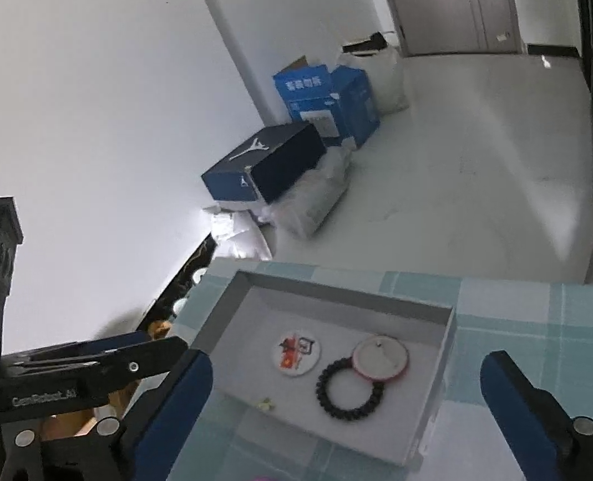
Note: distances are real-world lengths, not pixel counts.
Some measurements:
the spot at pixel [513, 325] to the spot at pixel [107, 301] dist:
103.0 centimetres.
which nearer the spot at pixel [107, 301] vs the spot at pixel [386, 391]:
The spot at pixel [386, 391].
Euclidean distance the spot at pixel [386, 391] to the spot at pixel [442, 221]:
76.9 centimetres.
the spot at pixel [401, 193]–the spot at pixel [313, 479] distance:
96.0 centimetres.
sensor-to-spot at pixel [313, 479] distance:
19.8 centimetres.
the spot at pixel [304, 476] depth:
20.2 centimetres.
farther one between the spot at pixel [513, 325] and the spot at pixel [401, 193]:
The spot at pixel [401, 193].
